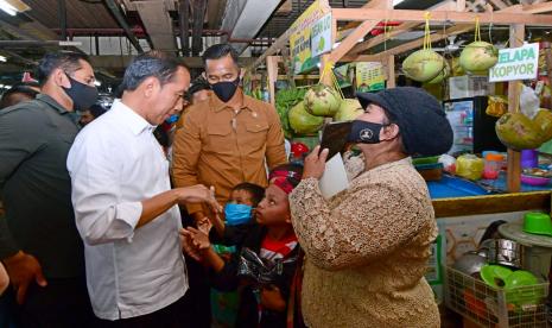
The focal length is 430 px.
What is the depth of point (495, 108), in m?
3.689
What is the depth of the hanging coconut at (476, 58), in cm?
274.4
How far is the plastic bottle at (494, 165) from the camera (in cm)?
397.3
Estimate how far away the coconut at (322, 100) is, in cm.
277.0
